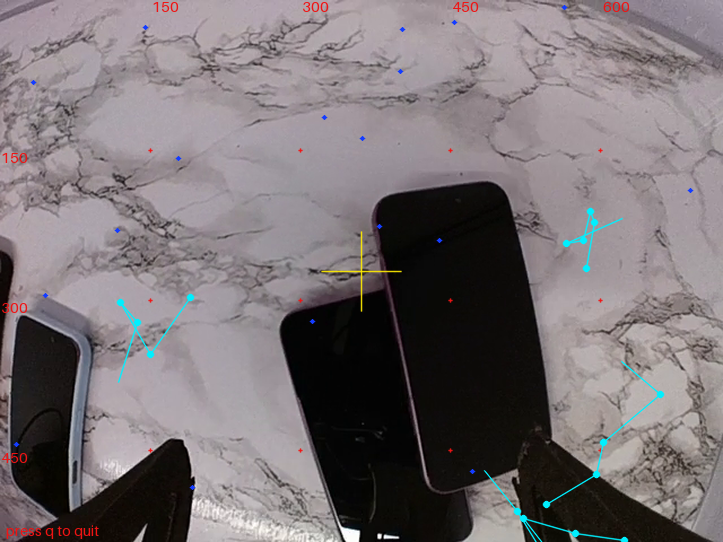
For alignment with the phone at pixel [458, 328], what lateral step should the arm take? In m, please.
0.048 metres right.
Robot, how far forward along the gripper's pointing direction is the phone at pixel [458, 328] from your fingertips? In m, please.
Approx. 0.082 metres.
